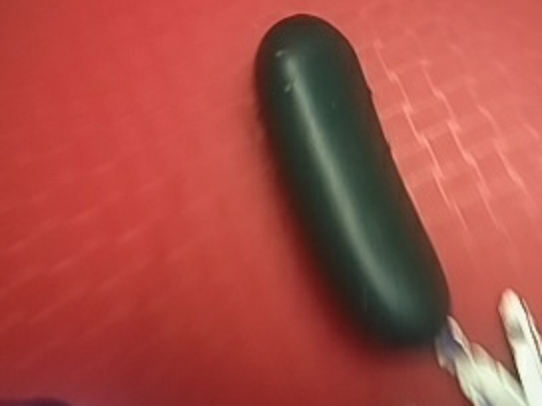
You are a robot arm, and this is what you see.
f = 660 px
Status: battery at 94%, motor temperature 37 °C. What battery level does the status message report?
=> The battery level is 94%.
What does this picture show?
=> A dark green, cucumber-shaped object lies on a red surface with a woven texture, with pale gripper-like tips at the lower right.
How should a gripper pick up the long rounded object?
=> Close the jaws gently across its narrow middle, since its smooth, rounded sides could slip.
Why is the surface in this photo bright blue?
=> The surface isn't blue; it's red.
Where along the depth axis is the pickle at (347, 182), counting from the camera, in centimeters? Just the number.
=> 13.5
